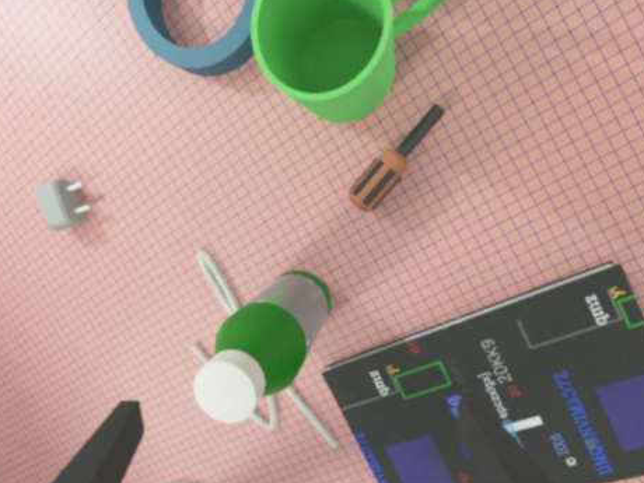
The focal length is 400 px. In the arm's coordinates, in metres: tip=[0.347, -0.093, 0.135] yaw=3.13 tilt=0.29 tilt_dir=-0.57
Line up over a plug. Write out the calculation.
Plug: at (60, 203)
Where the gripper would land: (359, 274)
Gap right in the picture ≈ -0.241 m
Gap up in the picture ≈ 0.052 m
Picture right, in the arm's axes = (cos(yaw), sin(yaw)) = (cos(3.13), sin(3.13)) = (-1.000, 0.012)
Picture up, in the arm's axes = (-sin(yaw), cos(yaw)) = (-0.012, -1.000)
Move = gap right * picture right + gap up * picture up = -0.241 * (-1.000, 0.012) + 0.052 * (-0.012, -1.000) = (0.240, -0.055) m
Goal = tip + move = (0.347, -0.093) + (0.240, -0.055) = (0.587, -0.148) m
Distance to move = sqrt(0.240^2 + (-0.055)^2) = 0.246 m
Already lined up (within 0.02 m)? 0.246 >= 0.02, so no
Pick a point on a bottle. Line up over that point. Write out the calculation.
Bottle: at (262, 346)
Where the gripper would land: (359, 274)
Gap right in the picture ≈ -0.036 m
Gap up in the picture ≈ -0.010 m
Picture right, in the arm's axes = (cos(yaw), sin(yaw)) = (cos(3.13), sin(3.13)) = (-1.000, 0.012)
Picture up, in the arm's axes = (-sin(yaw), cos(yaw)) = (-0.012, -1.000)
Move = gap right * picture right + gap up * picture up = -0.036 * (-1.000, 0.012) + (-0.010) * (-0.012, -1.000) = (0.036, 0.010) m
Goal = tip + move = (0.347, -0.093) + (0.036, 0.010) = (0.383, -0.083) m
Distance to move = sqrt(0.036^2 + 0.010^2) = 0.037 m
Already lined up (within 0.02 m)? 0.037 >= 0.02, so no
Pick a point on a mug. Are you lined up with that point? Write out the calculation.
Mug: at (339, 25)
Where the gripper would land: (359, 274)
Gap right in the picture ≈ -0.016 m
Gap up in the picture ≈ 0.167 m
Picture right, in the arm's axes = (cos(yaw), sin(yaw)) = (cos(3.13), sin(3.13)) = (-1.000, 0.012)
Picture up, in the arm's axes = (-sin(yaw), cos(yaw)) = (-0.012, -1.000)
Move = gap right * picture right + gap up * picture up = -0.016 * (-1.000, 0.012) + 0.167 * (-0.012, -1.000) = (0.014, -0.167) m
Goal = tip + move = (0.347, -0.093) + (0.014, -0.167) = (0.361, -0.260) m
Distance to move = sqrt(0.014^2 + (-0.167)^2) = 0.168 m
Lined up (within 0.02 m)? 0.168 >= 0.02, so no
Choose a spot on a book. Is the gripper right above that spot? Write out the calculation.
Book: at (538, 381)
Where the gripper would land: (359, 274)
Gap right in the picture ≈ 0.121 m
Gap up in the picture ≈ -0.065 m
Picture right, in the arm's axes = (cos(yaw), sin(yaw)) = (cos(3.13), sin(3.13)) = (-1.000, 0.012)
Picture up, in the arm's axes = (-sin(yaw), cos(yaw)) = (-0.012, -1.000)
Move = gap right * picture right + gap up * picture up = 0.121 * (-1.000, 0.012) + (-0.065) * (-0.012, -1.000) = (-0.120, 0.066) m
Goal = tip + move = (0.347, -0.093) + (-0.120, 0.066) = (0.227, -0.027) m
Distance to move = sqrt((-0.120)^2 + 0.066^2) = 0.137 m
Lined up (within 0.02 m)? 0.137 >= 0.02, so no
